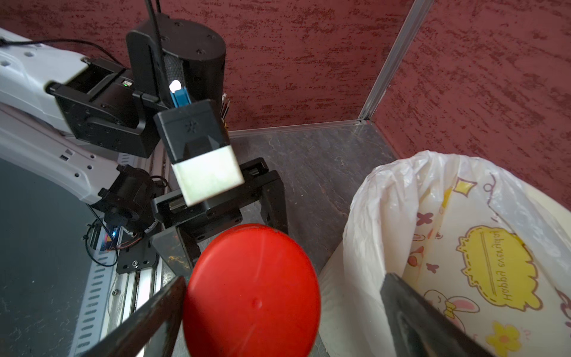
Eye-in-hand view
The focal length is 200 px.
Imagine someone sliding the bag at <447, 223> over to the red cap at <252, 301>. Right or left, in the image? left
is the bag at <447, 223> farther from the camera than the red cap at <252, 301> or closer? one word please farther
